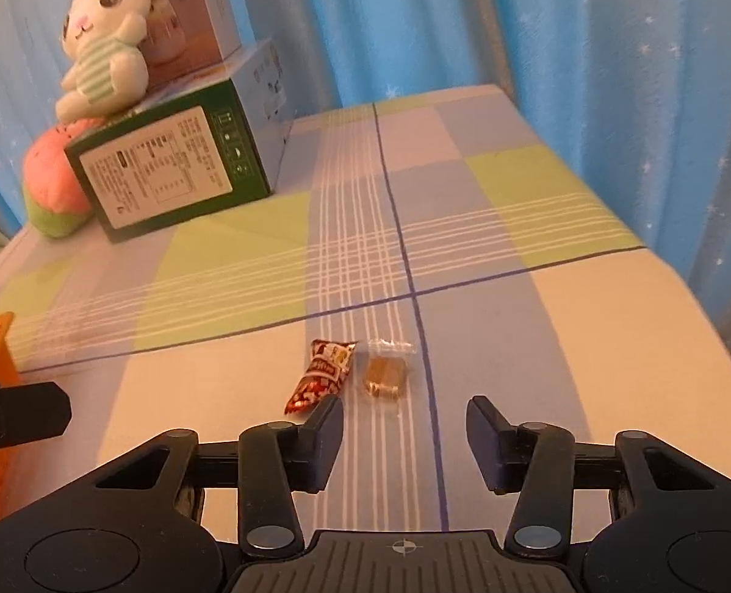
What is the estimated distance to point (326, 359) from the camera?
0.252 meters

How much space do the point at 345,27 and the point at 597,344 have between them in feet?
1.960

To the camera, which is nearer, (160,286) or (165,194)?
(160,286)

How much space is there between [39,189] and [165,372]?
36.8 centimetres

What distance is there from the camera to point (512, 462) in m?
0.092

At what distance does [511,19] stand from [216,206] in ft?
1.523

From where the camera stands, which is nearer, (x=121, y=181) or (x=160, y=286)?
(x=160, y=286)

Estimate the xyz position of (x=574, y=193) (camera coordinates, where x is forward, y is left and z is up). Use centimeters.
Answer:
(33.5, -16.7, 8.4)

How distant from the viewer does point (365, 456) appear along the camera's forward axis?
0.219m

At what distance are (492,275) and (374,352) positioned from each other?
93 millimetres

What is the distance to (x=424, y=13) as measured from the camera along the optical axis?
584 mm

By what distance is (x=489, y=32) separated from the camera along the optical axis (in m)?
0.508

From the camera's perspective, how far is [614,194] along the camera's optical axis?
2.217 feet

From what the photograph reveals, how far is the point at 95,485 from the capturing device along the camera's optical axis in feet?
0.218

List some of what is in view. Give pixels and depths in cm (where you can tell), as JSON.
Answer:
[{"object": "small red snack packet", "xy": [321, 375], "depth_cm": 24.5}, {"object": "checked tablecloth", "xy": [527, 314], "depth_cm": 25.8}, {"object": "clear-wrapped brown candy", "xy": [385, 375]}]

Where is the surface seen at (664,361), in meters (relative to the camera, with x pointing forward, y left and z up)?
(0.209, -0.162, -0.036)

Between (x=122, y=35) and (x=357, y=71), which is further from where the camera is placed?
(x=357, y=71)

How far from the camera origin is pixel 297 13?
537 millimetres
